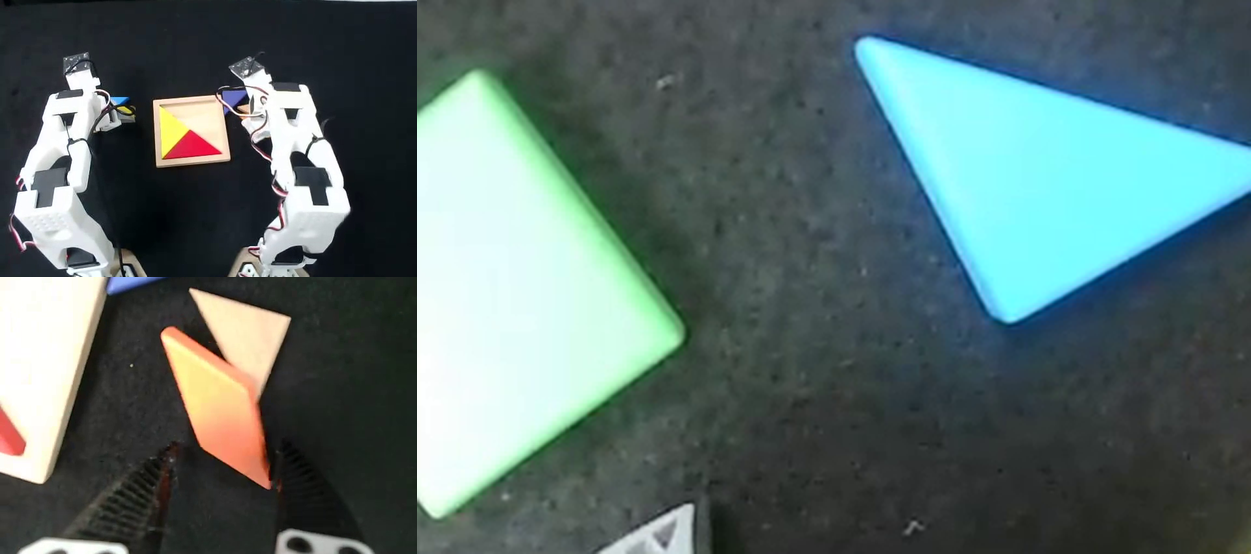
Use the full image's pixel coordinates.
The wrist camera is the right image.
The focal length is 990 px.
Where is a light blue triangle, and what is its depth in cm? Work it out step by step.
Location: (1053, 170)
Endpoints: (1007, 324), (1073, 96)
Apparent span = √((1073 - 1007)² + (324 - 96)²) = 237 px
True span ≈ 2.5 cm
Distance = focal length · true span / apparent span = 990 · 2.5 / 237 = 10.4 cm
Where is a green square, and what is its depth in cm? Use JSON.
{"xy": [452, 291], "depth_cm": 10.6}
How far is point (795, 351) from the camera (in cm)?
11.8
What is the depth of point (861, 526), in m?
0.123
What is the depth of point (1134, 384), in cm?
12.0
